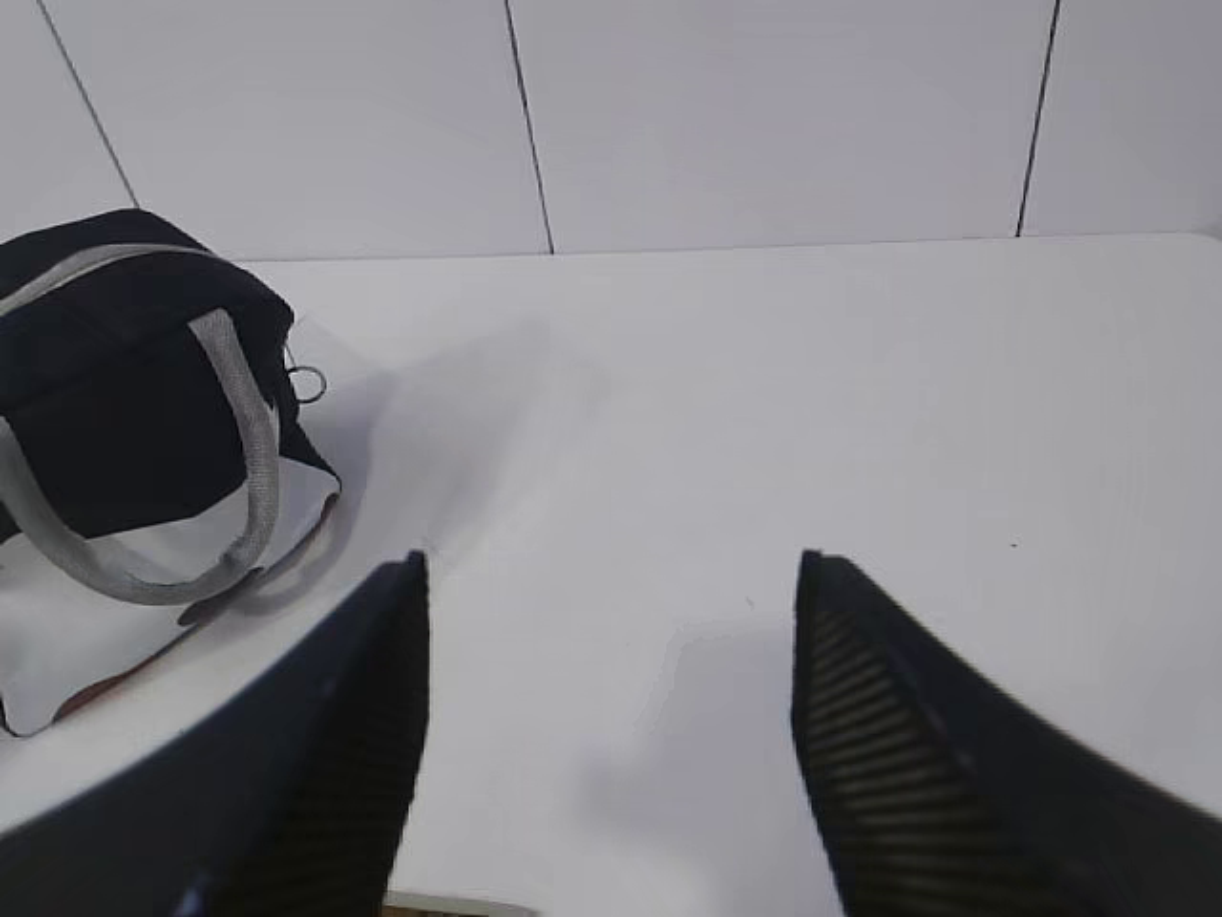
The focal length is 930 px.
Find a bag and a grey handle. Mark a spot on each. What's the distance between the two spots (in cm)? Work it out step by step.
Bag: pixel (163, 472), depth: about 47.4 cm
Grey handle: pixel (31, 511), depth: about 43.5 cm
Gap across the image: about 4.4 cm
Depth gap = 47.4 - 43.5 = 3.9 cm
Distance = sqrt(gap across the image^2 + depth gap^2) = sqrt(4.4^2 + 3.9^2) = 5.9 cm
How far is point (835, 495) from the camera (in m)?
0.575
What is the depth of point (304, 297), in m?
0.843
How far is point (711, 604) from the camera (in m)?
0.521
